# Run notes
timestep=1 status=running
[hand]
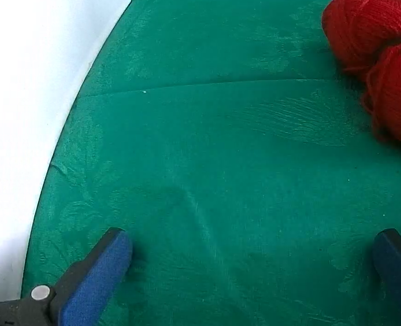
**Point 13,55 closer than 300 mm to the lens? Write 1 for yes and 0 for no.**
1

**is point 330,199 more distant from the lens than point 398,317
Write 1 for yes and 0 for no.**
1

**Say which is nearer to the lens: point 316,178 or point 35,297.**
point 35,297

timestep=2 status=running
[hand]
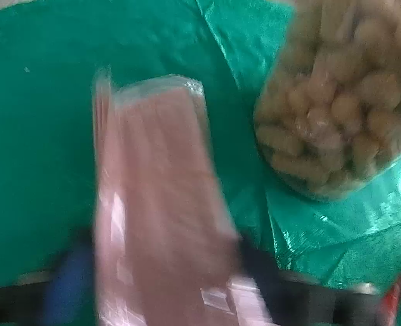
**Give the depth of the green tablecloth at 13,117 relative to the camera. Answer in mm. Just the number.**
131

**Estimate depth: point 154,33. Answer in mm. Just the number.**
194

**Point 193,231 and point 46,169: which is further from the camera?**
point 46,169

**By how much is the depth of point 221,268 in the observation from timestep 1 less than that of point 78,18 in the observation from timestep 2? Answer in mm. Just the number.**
80

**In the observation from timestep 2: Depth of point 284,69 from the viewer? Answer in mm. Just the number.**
132

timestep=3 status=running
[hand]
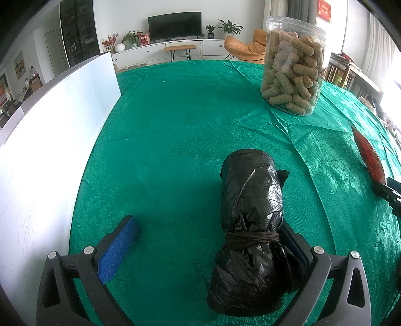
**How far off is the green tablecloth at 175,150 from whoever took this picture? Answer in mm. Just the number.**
162

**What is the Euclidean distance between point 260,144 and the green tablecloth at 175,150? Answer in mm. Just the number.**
96

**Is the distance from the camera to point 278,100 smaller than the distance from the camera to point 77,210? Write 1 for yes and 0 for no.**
0

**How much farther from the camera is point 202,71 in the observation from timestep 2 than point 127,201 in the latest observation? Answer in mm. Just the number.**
54

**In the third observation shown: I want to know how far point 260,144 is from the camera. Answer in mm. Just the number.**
167

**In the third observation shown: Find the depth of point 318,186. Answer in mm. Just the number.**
132

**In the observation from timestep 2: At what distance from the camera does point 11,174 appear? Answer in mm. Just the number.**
114

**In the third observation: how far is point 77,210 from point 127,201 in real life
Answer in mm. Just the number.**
64

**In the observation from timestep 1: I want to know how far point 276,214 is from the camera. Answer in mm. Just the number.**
122

